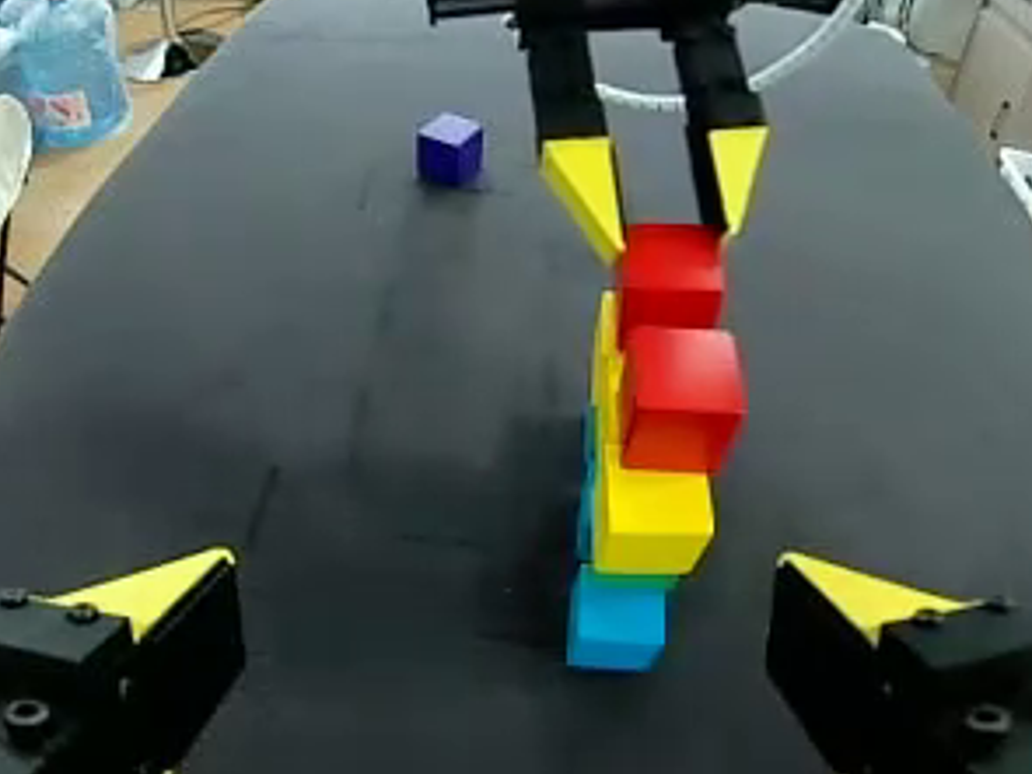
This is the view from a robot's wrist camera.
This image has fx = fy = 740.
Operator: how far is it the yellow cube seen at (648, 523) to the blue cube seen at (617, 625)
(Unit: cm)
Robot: 6.0cm.
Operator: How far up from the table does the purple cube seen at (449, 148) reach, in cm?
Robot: 3.3cm.
